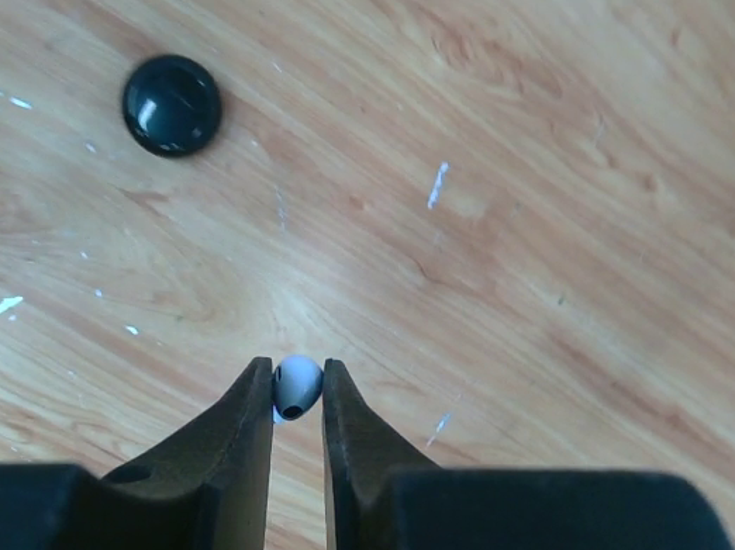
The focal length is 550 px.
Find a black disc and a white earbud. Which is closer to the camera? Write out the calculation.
Black disc: at (172, 96), depth ≈ 26.0 cm
White earbud: at (296, 376), depth ≈ 14.3 cm
Comparison: 14.3 < 26.0
Answer: white earbud
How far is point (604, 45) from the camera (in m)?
0.310
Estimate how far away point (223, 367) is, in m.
0.309
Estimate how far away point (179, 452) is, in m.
0.085
